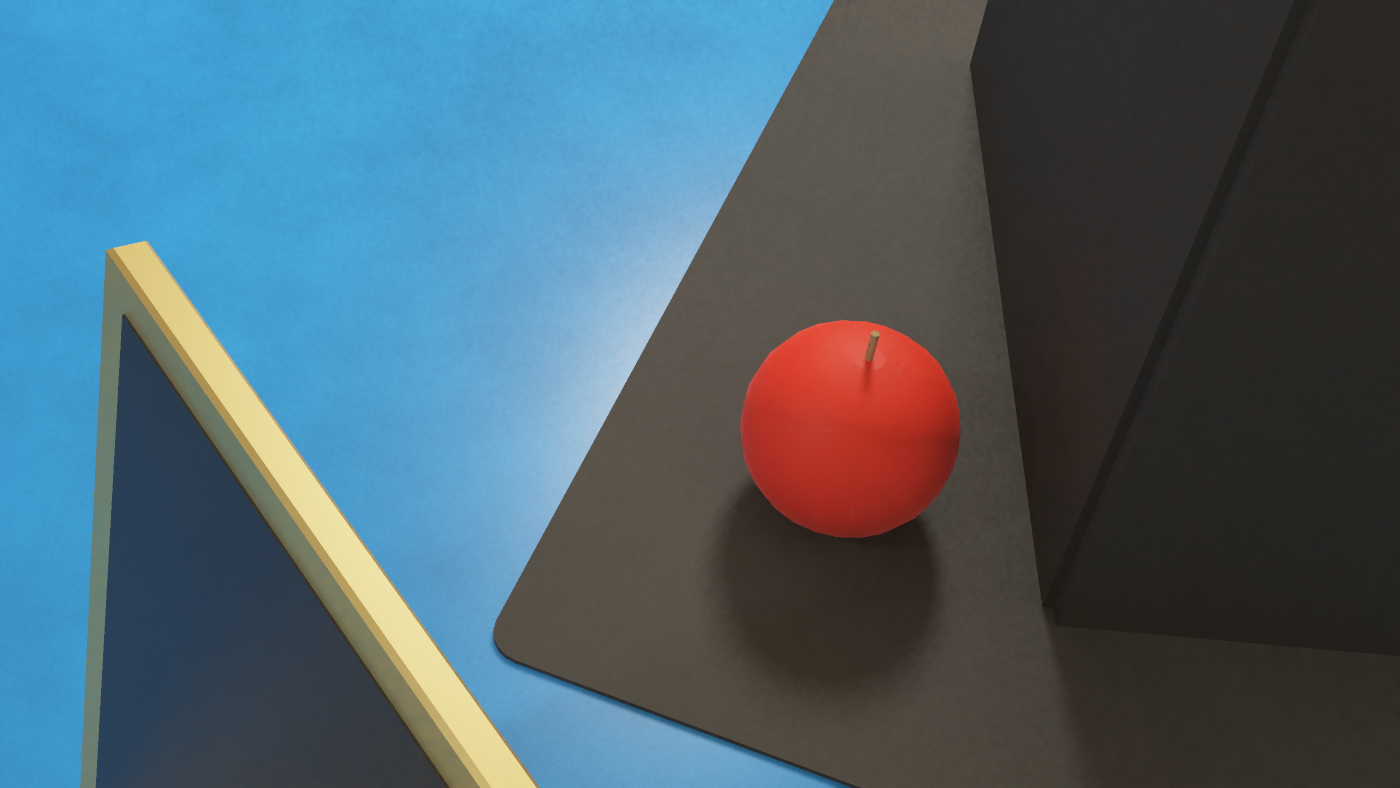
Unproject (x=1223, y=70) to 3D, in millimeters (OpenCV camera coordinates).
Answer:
(127, -79, 471)

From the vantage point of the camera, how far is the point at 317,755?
331 millimetres

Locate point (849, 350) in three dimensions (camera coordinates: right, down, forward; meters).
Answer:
(0.044, -0.013, 0.568)

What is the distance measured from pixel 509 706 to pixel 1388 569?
0.26 meters

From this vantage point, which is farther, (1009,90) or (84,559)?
(1009,90)

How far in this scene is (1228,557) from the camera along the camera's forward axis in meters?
0.56

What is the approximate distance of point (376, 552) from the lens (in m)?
0.57

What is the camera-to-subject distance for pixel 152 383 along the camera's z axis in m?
0.35

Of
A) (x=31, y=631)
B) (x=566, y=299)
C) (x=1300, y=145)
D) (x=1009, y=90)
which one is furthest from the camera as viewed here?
(x=1009, y=90)

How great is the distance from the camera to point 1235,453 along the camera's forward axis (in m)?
0.53

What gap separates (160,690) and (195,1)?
422 millimetres

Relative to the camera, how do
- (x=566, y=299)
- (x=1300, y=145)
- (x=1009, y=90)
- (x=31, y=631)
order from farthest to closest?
(x=1009, y=90), (x=566, y=299), (x=31, y=631), (x=1300, y=145)

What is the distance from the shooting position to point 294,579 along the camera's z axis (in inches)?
12.55

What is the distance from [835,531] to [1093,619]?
8.3 cm

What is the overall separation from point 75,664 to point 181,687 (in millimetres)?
173

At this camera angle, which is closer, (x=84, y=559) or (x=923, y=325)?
(x=84, y=559)

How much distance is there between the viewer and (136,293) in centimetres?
34.4

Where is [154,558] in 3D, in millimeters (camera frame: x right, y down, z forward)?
(-105, 32, 372)

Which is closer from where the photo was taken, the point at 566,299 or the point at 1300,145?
the point at 1300,145

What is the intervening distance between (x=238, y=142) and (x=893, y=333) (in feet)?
0.85

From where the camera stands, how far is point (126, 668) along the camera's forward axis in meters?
0.40

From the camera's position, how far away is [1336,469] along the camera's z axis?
1.745 feet

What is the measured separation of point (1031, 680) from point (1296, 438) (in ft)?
0.35
